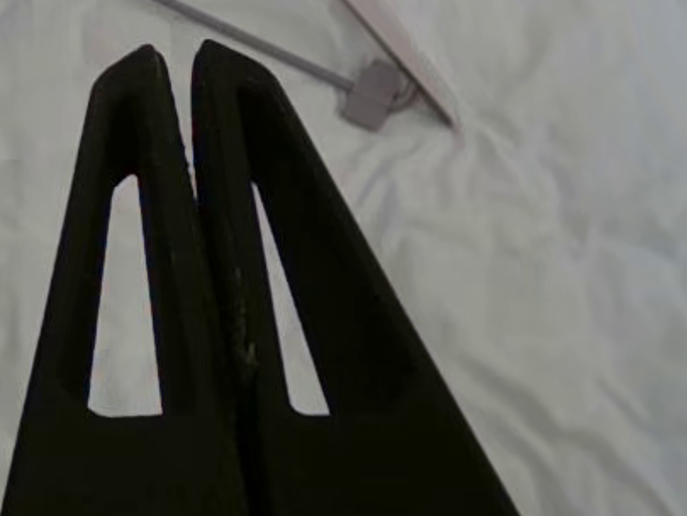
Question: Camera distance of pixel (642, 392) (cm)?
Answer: 71.4 centimetres

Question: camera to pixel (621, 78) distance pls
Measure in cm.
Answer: 82.3 centimetres

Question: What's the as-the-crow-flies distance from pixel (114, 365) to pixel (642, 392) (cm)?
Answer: 31.0 centimetres

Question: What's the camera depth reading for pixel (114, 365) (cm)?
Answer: 65.8 centimetres

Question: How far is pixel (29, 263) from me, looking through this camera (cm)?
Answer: 68.4 centimetres

